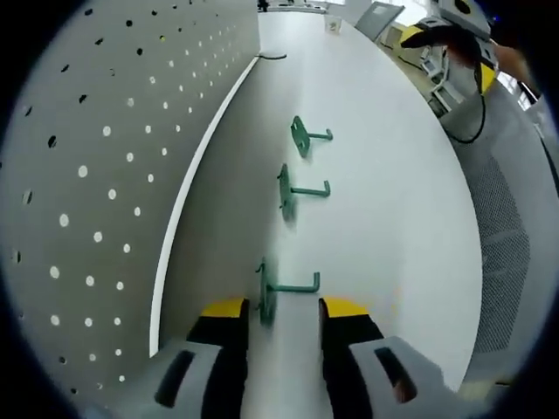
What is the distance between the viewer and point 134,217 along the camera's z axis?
0.094 metres

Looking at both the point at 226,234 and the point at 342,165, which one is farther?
the point at 342,165

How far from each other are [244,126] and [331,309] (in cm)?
19.4

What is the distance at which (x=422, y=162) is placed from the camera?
172mm

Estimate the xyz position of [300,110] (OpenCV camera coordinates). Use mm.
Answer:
(23, -126, 199)

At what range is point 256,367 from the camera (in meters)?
0.103

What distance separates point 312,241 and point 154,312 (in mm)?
148

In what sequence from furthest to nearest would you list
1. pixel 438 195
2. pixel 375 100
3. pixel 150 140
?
pixel 375 100, pixel 438 195, pixel 150 140

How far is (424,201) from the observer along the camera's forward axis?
0.502 feet

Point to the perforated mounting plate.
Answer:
(95,175)

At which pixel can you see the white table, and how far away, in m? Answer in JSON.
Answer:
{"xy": [393, 219], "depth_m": 0.146}

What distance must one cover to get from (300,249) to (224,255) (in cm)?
5.9

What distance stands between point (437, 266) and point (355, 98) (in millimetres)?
242

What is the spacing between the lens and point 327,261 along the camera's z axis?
0.134m

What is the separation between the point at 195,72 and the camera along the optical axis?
119 mm

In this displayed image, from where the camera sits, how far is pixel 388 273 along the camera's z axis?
0.421 ft

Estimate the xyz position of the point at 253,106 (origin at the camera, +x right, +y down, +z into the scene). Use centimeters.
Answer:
(-3.6, -13.7, 20.4)

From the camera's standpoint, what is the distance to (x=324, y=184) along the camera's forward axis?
0.521ft

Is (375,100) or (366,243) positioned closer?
(366,243)
